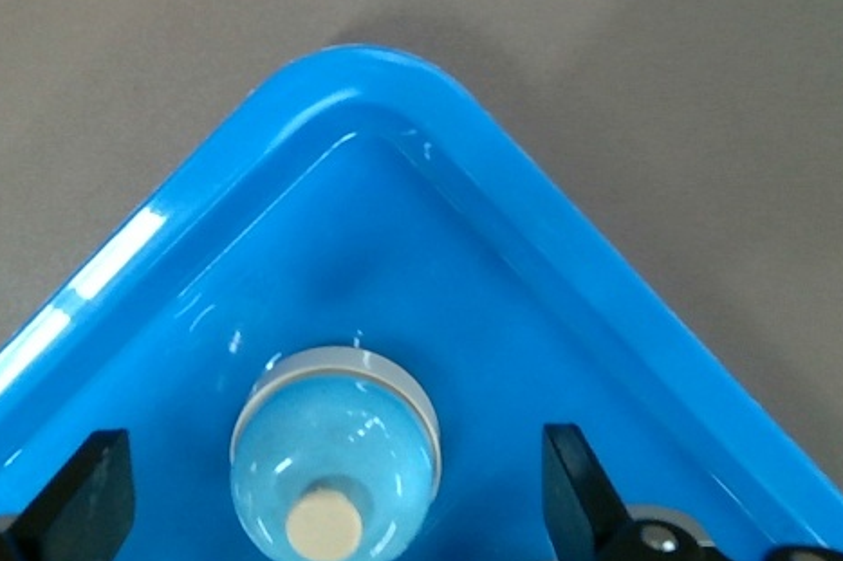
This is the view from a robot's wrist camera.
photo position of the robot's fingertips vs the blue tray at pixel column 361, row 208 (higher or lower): lower
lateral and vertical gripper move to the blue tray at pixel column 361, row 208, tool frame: right: 0.005 meters, then up: 0.048 meters
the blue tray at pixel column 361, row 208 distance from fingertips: 0.065 meters
